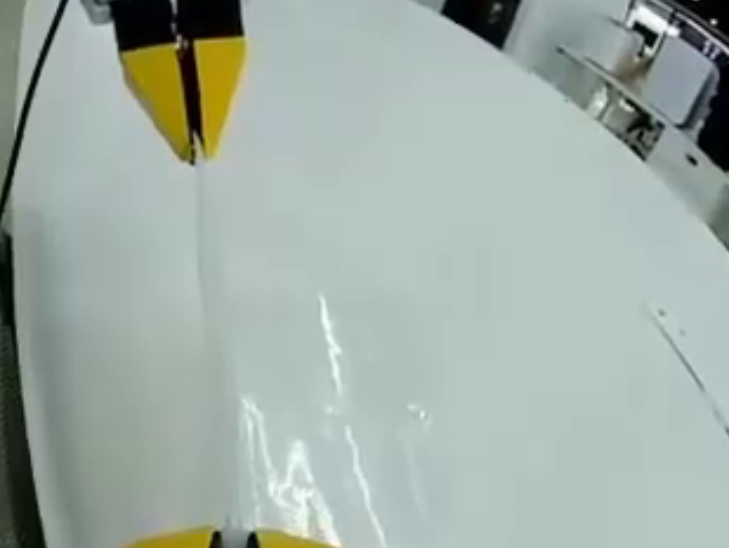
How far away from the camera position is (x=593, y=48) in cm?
201.5

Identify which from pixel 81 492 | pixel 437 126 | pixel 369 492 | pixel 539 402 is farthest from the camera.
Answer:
pixel 437 126

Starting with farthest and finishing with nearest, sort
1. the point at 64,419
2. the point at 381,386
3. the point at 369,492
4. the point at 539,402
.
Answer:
the point at 539,402
the point at 381,386
the point at 369,492
the point at 64,419

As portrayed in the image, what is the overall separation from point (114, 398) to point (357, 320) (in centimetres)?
16.5

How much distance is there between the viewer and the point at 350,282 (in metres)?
0.361

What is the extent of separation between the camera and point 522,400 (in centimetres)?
34.0

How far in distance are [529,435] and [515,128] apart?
604mm

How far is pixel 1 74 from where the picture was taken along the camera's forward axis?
6.374 ft

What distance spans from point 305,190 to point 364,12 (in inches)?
34.62

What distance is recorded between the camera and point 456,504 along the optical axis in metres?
0.261

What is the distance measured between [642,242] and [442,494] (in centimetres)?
57.5

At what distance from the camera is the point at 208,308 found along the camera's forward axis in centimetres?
29.5

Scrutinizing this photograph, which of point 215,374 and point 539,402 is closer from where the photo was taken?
point 215,374

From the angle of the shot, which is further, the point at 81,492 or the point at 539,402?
the point at 539,402

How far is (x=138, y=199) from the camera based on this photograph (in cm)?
34.5

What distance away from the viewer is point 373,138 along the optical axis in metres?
0.556

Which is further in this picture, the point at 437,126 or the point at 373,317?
the point at 437,126

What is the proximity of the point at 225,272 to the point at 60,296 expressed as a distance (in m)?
0.109

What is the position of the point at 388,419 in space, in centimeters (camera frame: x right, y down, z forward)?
(1.6, 8.4, 28.6)

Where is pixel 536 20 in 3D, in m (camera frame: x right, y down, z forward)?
(0.845, -1.116, 1.985)

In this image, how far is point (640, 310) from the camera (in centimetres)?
51.0

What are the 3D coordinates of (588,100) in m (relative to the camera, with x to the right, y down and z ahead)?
(1.216, -0.879, 2.340)

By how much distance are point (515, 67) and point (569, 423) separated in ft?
3.733
